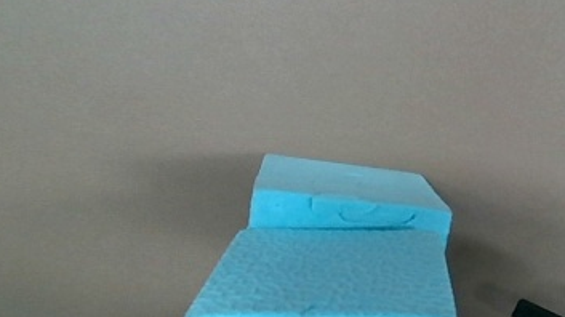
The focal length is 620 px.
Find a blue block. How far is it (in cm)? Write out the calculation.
Position in the image: (296, 191)
Opposite edges: (255, 190), (443, 202)
Size in pixels = √((443 - 255)² + (202 - 190)²) = 188 px
Actual size ≈ 6.0 cm
Depth = focal length · actual size / size in pixels = 620 · 6.0 / 188 = 19.8 cm
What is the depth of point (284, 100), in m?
0.239
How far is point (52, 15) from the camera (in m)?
0.227
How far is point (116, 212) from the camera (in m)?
0.240
